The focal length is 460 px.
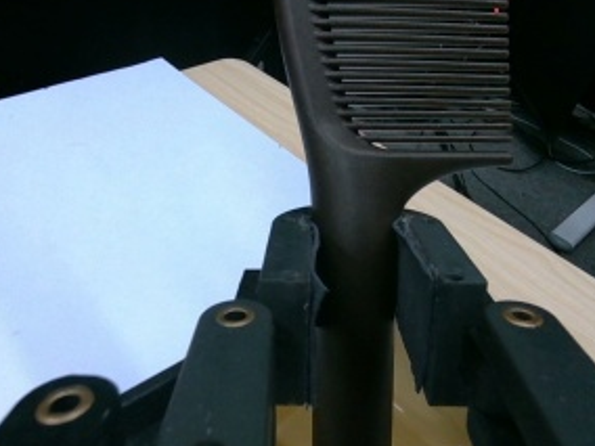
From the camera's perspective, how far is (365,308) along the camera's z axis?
0.301 ft

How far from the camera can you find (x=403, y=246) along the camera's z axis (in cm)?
8.8

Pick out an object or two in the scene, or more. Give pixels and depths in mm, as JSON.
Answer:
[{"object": "black comb", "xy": [397, 95], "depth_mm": 91}]

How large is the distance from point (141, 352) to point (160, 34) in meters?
0.963

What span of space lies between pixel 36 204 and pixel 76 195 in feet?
0.084

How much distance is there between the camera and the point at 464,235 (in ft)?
1.131

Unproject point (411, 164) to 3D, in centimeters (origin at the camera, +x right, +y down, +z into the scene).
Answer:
(2.3, -1.2, 8.9)

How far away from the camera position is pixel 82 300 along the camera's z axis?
26.7 centimetres

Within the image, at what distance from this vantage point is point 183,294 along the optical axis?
0.274 m

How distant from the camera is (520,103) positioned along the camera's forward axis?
156.2 centimetres

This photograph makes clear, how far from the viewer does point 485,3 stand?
9.2 cm

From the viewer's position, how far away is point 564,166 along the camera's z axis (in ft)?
4.842

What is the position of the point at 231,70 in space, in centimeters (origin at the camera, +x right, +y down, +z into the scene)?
(-7.4, -17.3, 51.5)

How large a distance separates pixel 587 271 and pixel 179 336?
4.014 feet

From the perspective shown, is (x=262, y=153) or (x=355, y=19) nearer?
(x=355, y=19)

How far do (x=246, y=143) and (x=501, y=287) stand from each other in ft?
0.755

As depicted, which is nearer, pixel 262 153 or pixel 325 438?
pixel 325 438

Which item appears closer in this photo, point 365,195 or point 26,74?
point 365,195
